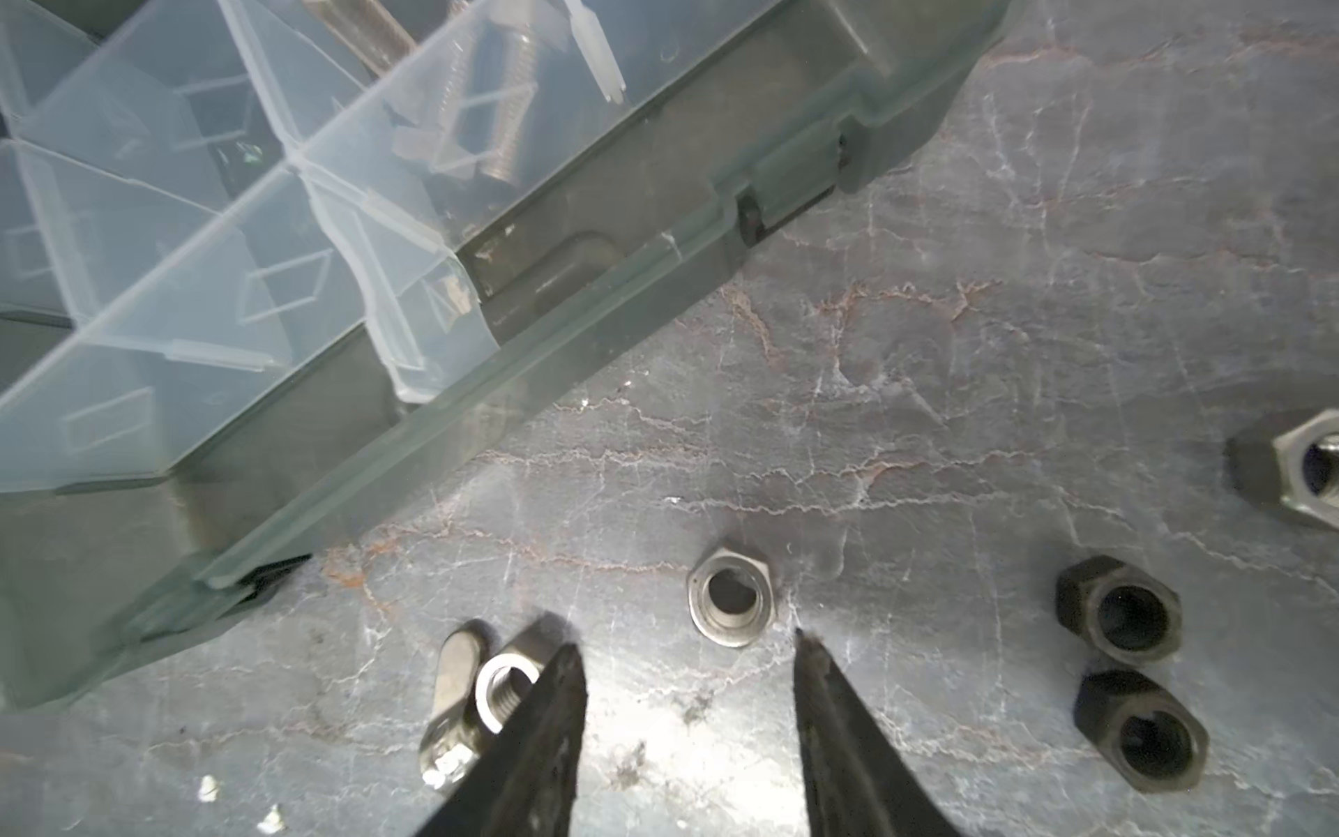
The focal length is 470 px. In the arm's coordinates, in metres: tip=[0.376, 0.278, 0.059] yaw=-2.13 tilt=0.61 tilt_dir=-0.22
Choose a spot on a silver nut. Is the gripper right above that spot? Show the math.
Silver nut: pixel (732, 602)
Going straight down, the gripper lands at: (717, 600)
Gap right in the image ≈ 0.005 m
Gap up in the image ≈ 0.000 m
Image right, in the arm's axes = (cos(yaw), sin(yaw)) = (cos(-2.13), sin(-2.13)) = (-0.531, -0.848)
Image up, in the arm's axes = (-sin(yaw), cos(yaw)) = (0.848, -0.531)
Move = gap right * image right + gap up * image up = 0.005 * (-0.531, -0.848) + 0.000 * (0.848, -0.531) = (-0.003, -0.004) m
New position = tip + move = (0.376, 0.278) + (-0.003, -0.004) = (0.373, 0.274) m
Distance to move = sqrt((-0.003)^2 + (-0.004)^2) = 0.005 m
Lined up (within 0.02 m)? 0.005 < 0.02, so yes
